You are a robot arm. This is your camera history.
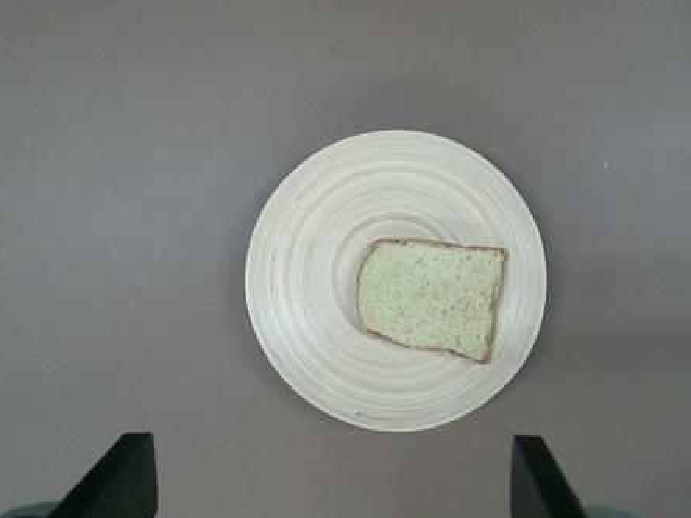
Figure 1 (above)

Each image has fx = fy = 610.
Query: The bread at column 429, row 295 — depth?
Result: 60.7 cm
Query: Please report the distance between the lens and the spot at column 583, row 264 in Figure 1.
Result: 63.0 cm
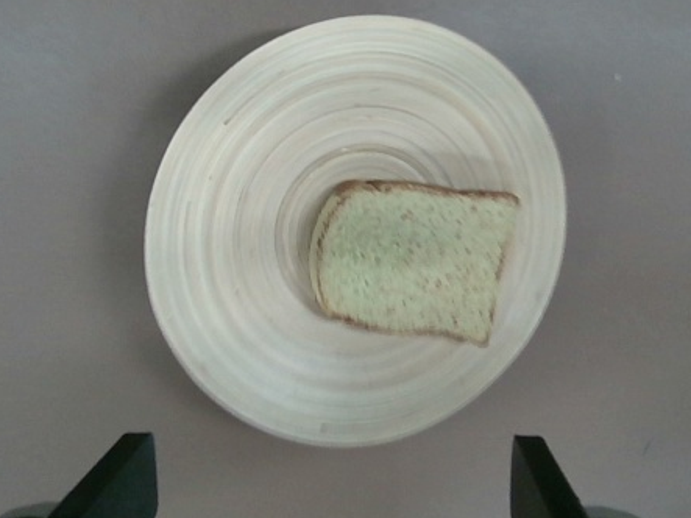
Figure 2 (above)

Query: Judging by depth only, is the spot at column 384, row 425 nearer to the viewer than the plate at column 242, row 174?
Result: no
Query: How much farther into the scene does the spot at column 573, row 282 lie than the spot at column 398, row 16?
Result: 14.6 cm
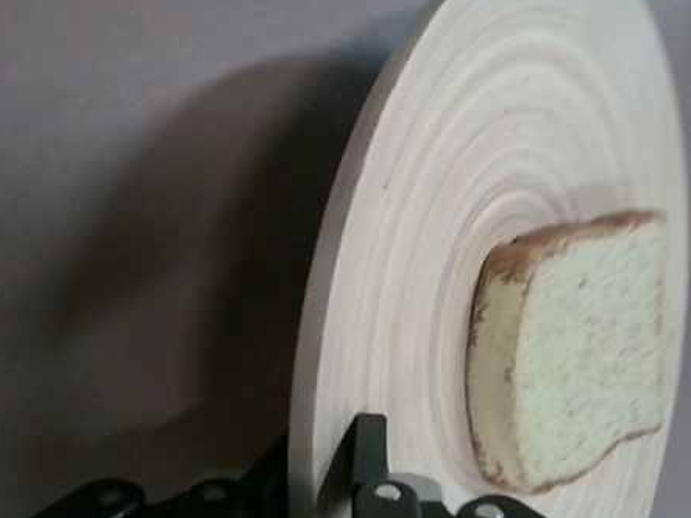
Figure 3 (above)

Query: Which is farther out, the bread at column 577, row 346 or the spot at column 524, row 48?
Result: the bread at column 577, row 346
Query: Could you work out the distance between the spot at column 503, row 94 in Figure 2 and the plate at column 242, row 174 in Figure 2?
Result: 18.9 cm
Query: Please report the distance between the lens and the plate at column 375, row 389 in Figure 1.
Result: 62.2 cm
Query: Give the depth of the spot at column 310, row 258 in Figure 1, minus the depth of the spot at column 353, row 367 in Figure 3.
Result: 47.8 cm
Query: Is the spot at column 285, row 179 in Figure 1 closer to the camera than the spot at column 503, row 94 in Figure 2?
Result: no
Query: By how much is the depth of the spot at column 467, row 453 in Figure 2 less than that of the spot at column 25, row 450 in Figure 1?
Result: 13.3 cm
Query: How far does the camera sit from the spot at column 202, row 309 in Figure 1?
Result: 66.1 cm
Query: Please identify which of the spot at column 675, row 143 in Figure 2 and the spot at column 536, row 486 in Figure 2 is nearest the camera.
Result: the spot at column 536, row 486 in Figure 2
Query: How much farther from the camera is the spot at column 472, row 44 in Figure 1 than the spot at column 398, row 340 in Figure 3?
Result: 44.9 cm
